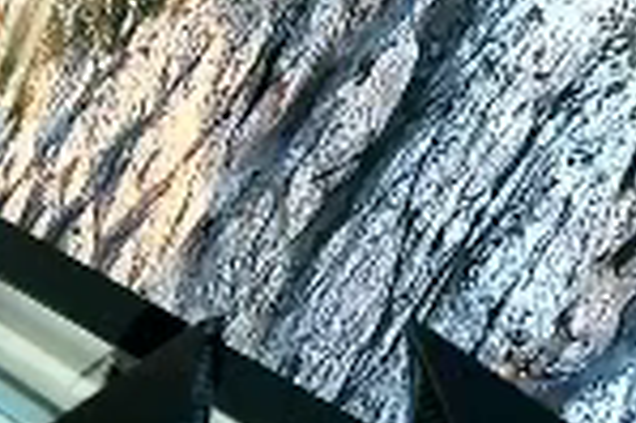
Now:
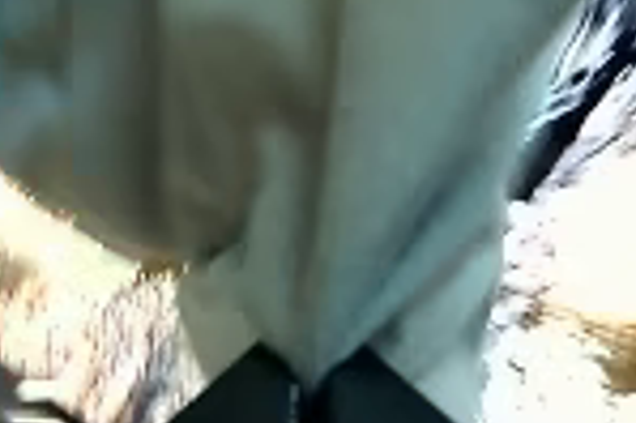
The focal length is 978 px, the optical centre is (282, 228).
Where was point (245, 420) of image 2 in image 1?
on the gripper
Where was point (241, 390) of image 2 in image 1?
on the gripper
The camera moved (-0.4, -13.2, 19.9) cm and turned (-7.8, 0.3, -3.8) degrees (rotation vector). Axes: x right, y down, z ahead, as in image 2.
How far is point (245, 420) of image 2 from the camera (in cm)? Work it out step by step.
In image 1: it moves with the camera, so can't triangulate
Estimated depth ≈ 12.4 cm
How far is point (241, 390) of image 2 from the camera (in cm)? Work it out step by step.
In image 1: it moves with the camera, so can't triangulate
Estimated depth ≈ 13.3 cm
